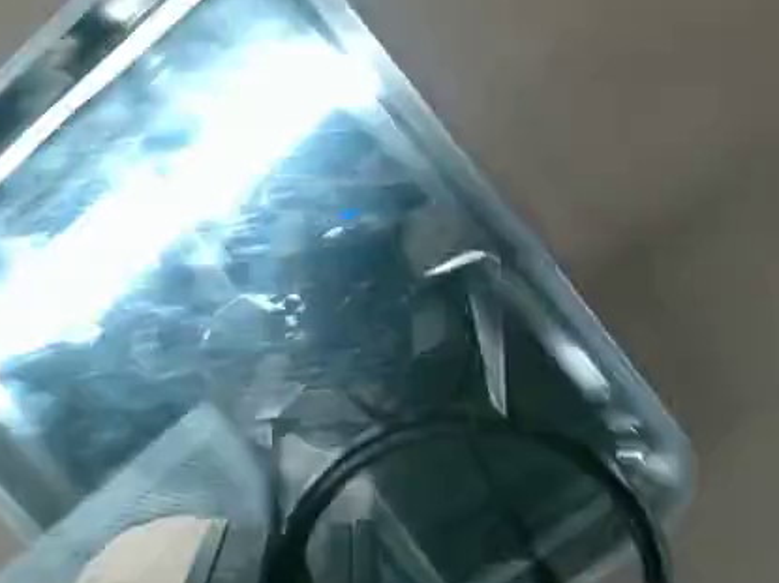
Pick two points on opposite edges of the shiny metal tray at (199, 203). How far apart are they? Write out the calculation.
Physical size ≈ 21.7 cm
Edges: (18, 531), (474, 169)
Size in pixels = √((474 - 18)² + (531 - 169)²) = 582 px
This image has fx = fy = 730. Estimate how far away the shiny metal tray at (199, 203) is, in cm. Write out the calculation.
Depth = focal length × physical size / size in pixels = 730 × 21.7 / 582 = 27.2 cm
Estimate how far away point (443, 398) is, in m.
0.270
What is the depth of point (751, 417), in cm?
26.9
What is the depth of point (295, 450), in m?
0.276
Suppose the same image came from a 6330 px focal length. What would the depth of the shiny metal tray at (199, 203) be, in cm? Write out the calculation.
Depth = focal length × physical size / size in pixels = 6330 × 21.7 / 582 = 236.0 cm
